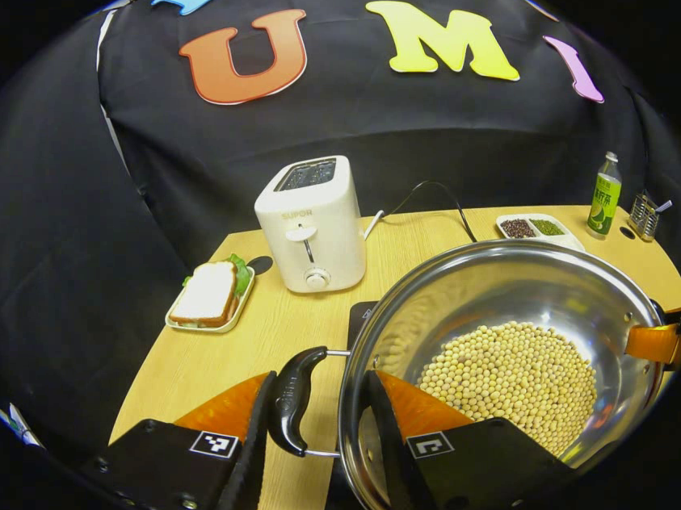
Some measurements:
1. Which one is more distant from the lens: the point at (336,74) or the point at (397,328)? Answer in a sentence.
Of the point at (336,74) and the point at (397,328), the more distant from the viewpoint is the point at (336,74).
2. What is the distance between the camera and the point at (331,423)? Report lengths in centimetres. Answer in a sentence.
The point at (331,423) lies at roughly 19.0 centimetres from the camera.
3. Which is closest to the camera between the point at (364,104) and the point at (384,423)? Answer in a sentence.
Looking at the point at (364,104) and the point at (384,423), what sits nearer the lens is the point at (384,423).
